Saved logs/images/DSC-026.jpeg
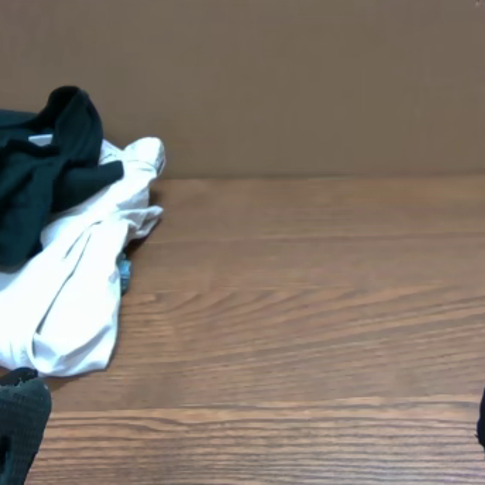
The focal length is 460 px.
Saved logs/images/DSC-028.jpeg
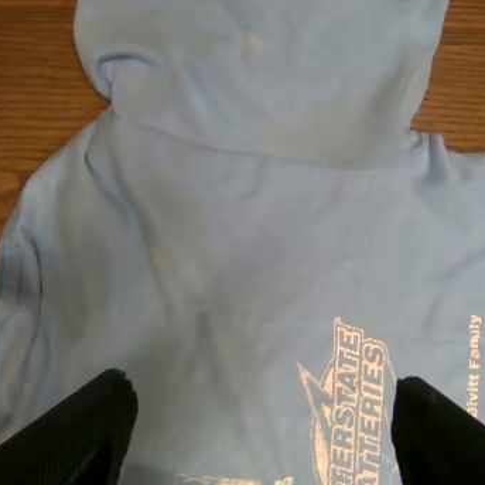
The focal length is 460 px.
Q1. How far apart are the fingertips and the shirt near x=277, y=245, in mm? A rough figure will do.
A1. The shirt near x=277, y=245 is 167 mm away.

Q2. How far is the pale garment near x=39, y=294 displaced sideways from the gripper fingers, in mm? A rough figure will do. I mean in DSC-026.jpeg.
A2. Should be 163 mm to the left.

